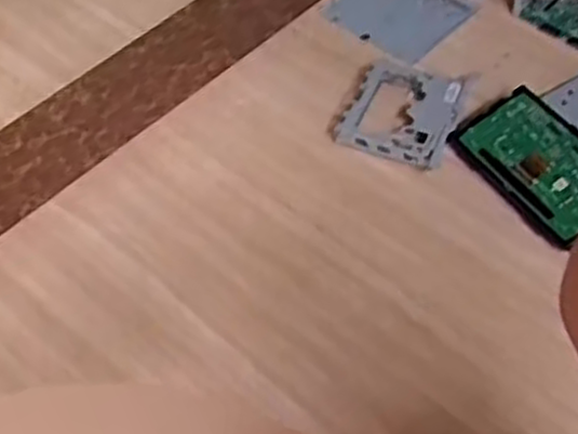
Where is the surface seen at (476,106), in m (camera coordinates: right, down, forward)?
(0.235, -0.138, 1.040)

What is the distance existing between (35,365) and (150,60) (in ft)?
1.52

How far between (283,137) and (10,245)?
1.160ft

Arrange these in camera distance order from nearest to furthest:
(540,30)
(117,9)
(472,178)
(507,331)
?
(507,331) < (472,178) < (540,30) < (117,9)

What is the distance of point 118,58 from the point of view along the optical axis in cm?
117.6

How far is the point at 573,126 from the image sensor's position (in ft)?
3.30

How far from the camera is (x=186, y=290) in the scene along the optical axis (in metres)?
0.95

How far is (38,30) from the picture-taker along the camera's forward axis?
4.049ft

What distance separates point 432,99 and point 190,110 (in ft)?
1.04

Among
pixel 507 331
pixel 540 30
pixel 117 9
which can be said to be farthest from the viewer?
pixel 117 9

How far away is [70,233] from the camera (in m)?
1.01

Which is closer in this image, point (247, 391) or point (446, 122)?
point (247, 391)

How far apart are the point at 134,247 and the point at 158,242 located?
28mm

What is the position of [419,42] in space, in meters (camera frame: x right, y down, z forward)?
(0.179, -0.239, 1.145)

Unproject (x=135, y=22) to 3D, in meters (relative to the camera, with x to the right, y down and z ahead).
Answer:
(-0.220, -0.280, 1.223)

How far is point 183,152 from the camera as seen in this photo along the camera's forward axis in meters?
1.08

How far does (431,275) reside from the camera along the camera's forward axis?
922mm

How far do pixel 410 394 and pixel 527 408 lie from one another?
0.383 ft

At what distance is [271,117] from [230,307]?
28.6 centimetres

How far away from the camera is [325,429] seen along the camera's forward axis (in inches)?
32.44

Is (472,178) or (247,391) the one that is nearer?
(247,391)

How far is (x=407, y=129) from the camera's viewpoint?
3.375 feet

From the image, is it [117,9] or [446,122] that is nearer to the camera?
[446,122]
